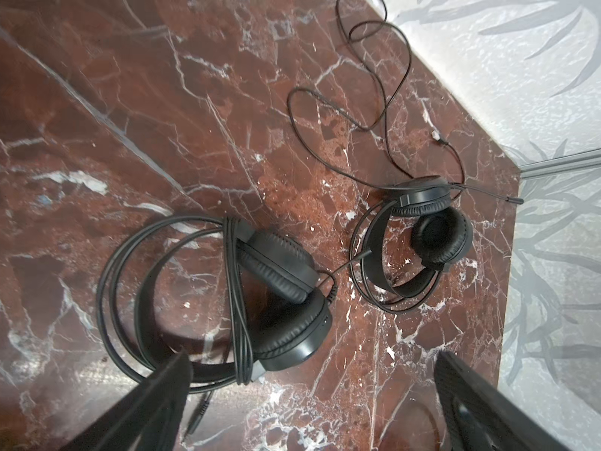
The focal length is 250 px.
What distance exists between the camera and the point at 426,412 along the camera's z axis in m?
0.067

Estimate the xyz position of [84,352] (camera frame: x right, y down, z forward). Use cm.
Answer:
(-21.2, 11.7, 25.9)

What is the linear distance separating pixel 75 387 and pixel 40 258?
121 millimetres

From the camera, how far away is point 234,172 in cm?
33.6

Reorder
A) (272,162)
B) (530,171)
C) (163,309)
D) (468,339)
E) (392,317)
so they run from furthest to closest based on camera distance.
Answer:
1. (530,171)
2. (468,339)
3. (392,317)
4. (272,162)
5. (163,309)

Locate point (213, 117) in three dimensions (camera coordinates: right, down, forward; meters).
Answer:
(-0.110, -0.129, 0.327)

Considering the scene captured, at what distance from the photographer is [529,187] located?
2.467 ft

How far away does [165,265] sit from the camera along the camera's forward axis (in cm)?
29.3

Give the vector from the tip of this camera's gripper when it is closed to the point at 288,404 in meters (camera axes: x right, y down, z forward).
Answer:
(-0.019, 0.182, 0.259)

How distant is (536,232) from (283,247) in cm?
82.6

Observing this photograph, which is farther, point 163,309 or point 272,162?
point 272,162

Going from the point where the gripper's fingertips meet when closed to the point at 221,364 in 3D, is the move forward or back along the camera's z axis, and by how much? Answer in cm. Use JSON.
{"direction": "forward", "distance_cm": 20.1}

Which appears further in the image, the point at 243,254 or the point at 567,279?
the point at 567,279

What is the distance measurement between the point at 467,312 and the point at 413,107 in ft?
1.459

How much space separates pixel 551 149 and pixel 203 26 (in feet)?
2.950

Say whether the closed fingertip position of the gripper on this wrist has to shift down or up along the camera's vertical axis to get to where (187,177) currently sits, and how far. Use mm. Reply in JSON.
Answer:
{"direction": "up", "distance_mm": 104}

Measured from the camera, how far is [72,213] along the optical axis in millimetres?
260

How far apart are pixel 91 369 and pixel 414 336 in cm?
48.6

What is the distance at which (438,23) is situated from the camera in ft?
1.621

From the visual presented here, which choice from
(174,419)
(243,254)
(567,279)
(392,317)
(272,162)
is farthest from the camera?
(567,279)

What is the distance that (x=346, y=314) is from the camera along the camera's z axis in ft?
1.339

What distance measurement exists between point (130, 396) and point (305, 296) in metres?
0.216

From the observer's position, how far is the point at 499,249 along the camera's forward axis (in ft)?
2.126

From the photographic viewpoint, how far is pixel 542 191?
720 mm

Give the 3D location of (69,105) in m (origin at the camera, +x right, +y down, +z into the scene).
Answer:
(-0.231, -0.113, 0.264)

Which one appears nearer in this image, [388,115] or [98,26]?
[98,26]

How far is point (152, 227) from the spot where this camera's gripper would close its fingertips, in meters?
0.250
